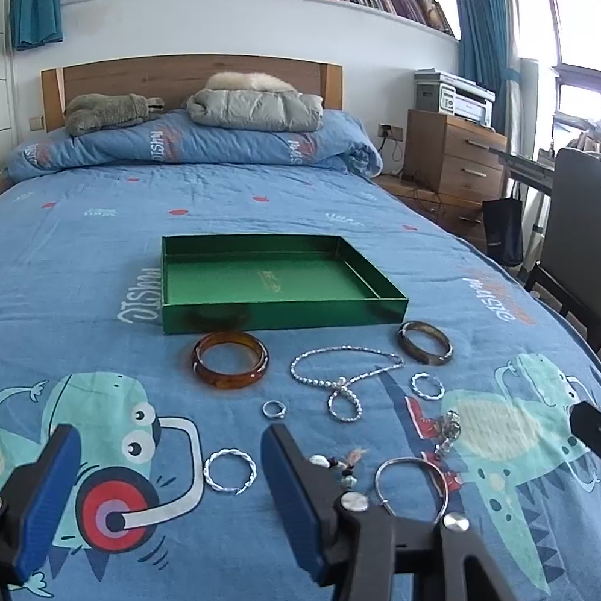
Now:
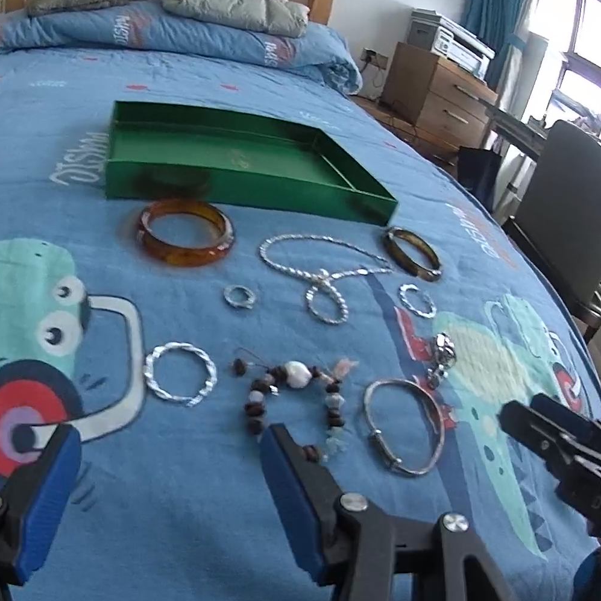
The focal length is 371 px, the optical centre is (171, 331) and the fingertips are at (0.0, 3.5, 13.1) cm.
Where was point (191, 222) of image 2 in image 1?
[234, 350]
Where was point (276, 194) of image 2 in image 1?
[302, 315]
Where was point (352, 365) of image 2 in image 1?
[364, 452]
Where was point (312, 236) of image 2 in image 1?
[333, 348]
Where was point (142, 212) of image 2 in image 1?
[195, 346]
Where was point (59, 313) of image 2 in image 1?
[137, 431]
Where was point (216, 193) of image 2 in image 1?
[253, 321]
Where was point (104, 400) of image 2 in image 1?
[174, 493]
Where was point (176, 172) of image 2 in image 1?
[220, 308]
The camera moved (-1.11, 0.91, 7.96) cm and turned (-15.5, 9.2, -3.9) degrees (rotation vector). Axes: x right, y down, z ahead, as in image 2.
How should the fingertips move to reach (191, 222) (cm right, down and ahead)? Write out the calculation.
Match in image 1: (234, 350)
Lens distortion: too large to triangulate
Estimated depth ≈ 29.6 cm
Right of the camera ≈ 1.6 cm
Down from the camera ≈ -9.0 cm
Offset = (right, down, depth) - fingertips = (1.6, -9.0, 29.6) - (0.0, 3.5, 13.1) = (1.6, -12.5, 16.5) cm
Between the fingers? no
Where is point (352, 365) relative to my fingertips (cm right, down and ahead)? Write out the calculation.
Match in image 1: (364, 452)
Lens distortion: too large to triangulate
Estimated depth ≈ 21.5 cm
Right of the camera ≈ 11.5 cm
Down from the camera ≈ 2.1 cm
Offset = (right, down, depth) - fingertips = (11.5, 2.1, 21.5) - (0.0, 3.5, 13.1) = (11.5, -1.4, 8.4) cm
Between the fingers? no
